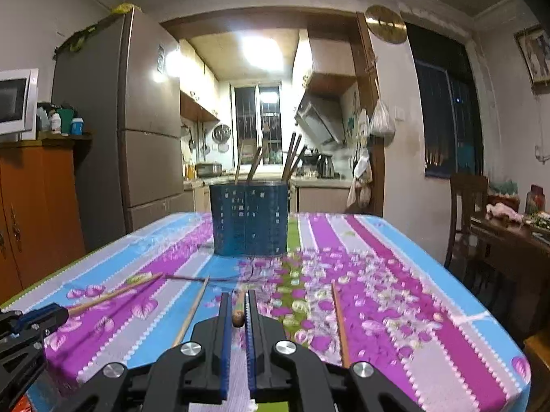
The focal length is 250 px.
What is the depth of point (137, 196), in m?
1.06
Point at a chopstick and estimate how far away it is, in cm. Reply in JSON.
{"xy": [197, 300], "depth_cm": 32.8}
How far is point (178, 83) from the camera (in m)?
1.31
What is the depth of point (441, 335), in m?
0.20
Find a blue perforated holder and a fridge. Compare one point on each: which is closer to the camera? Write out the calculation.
Blue perforated holder: pixel (249, 214), depth ≈ 45.6 cm
Fridge: pixel (118, 84), depth ≈ 86.8 cm
Comparison: 45.6 < 86.8
Answer: blue perforated holder
